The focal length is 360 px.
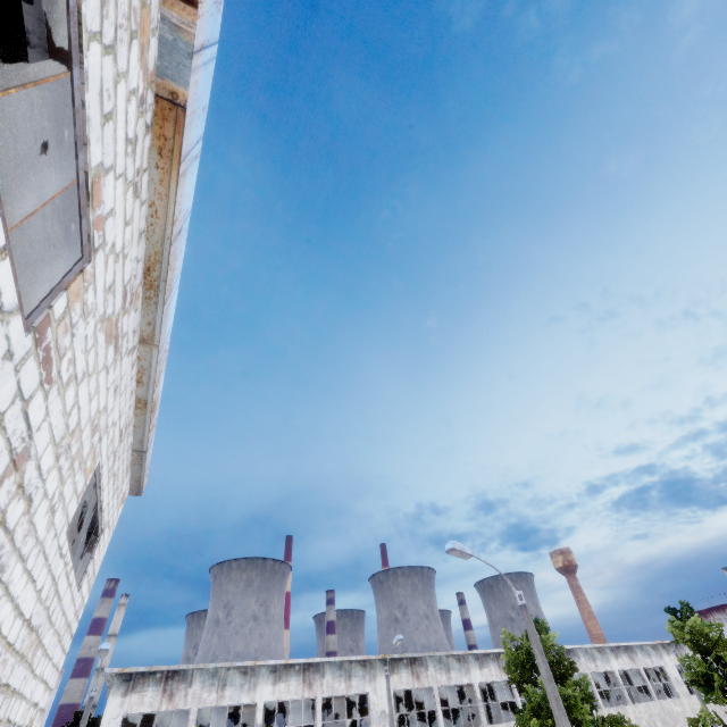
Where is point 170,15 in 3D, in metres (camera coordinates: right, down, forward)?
(-1.75, -3.16, 3.29)

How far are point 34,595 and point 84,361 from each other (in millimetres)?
2835

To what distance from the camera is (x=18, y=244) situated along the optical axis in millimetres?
4691

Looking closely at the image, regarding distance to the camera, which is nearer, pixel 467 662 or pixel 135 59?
pixel 135 59

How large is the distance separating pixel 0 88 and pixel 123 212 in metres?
2.16

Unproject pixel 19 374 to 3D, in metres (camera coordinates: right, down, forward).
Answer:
(-2.42, 0.08, 2.56)

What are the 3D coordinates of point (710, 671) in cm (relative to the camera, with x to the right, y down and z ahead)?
(1942, 1726, 2034)

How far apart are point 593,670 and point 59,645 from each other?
48.1 metres

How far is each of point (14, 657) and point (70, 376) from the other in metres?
3.33

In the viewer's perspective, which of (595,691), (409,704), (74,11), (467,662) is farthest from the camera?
(409,704)

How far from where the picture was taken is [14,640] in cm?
387

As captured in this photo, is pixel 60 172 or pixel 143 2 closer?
pixel 60 172

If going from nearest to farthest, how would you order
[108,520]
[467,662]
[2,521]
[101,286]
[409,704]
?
[2,521] → [101,286] → [108,520] → [467,662] → [409,704]

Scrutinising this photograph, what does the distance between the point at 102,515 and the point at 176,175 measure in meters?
6.17

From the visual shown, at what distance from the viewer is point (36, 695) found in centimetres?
546

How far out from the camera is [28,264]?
5.24 metres

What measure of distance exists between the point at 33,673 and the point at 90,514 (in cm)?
216

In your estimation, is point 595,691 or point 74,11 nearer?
point 74,11

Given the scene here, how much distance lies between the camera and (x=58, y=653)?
242 inches

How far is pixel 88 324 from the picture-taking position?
356 cm

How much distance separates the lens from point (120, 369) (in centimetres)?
524

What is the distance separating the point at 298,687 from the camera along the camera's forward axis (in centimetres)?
2536

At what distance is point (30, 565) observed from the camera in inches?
147
